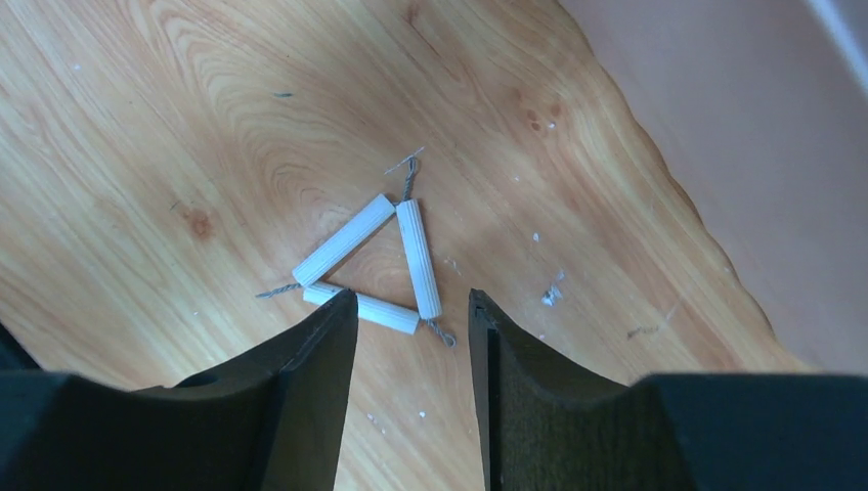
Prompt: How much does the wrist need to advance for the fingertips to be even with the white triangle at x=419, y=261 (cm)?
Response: 4.3 cm

